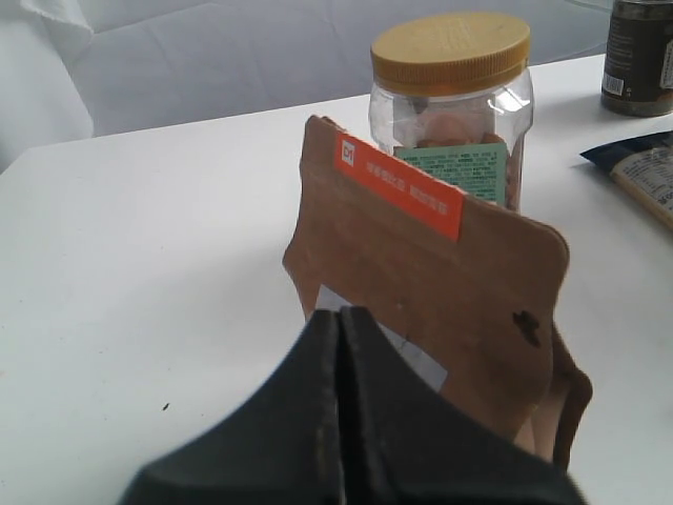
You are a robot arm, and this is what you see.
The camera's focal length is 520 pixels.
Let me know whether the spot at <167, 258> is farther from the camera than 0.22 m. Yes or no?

Yes.

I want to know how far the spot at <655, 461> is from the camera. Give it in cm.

Looks like 24.9 cm.

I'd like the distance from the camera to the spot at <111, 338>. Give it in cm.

About 38.0 cm from the camera.

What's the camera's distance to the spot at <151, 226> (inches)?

It's about 19.3 in away.

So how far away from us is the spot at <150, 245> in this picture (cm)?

It's 46.6 cm away.

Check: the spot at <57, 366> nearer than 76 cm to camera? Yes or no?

Yes.

